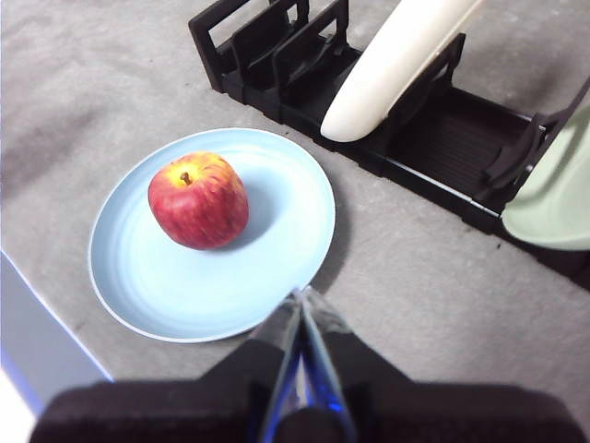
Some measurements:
How wide is the apple, so I know how far to open the claw? Reply in plain English.
The width of the apple is 2.6 inches.
Estimate how far from the lens the apple is. Reply in plain English.
Relative to the camera, the apple sits at a depth of 11.3 inches.
what depth is the plate at
Reply in plain English.
Seen from the camera, the plate lies at a depth of 13.1 inches.
Estimate the distance that separates the apple at (196, 200) and the plate at (266, 249). Reply in plain English.
The apple and the plate sit about 2.9 inches from each other.
